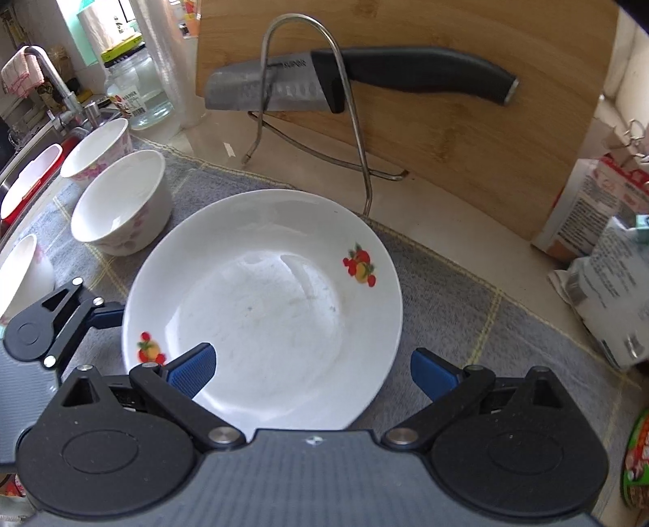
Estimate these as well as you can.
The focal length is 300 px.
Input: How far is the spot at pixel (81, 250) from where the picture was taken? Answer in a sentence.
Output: From the lens, the spot at pixel (81, 250) is about 9.9 in away.
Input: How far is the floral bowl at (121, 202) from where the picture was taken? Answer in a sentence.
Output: From the lens, the floral bowl at (121, 202) is about 10.0 in away.
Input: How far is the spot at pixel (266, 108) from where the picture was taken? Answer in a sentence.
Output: From the lens, the spot at pixel (266, 108) is about 9.0 in away.
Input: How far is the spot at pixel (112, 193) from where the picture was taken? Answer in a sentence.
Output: From the lens, the spot at pixel (112, 193) is about 9.6 in away.
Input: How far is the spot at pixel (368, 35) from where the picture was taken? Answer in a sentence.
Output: From the lens, the spot at pixel (368, 35) is about 5.6 in away.
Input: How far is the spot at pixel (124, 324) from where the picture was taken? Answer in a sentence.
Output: From the lens, the spot at pixel (124, 324) is about 6.8 in away.
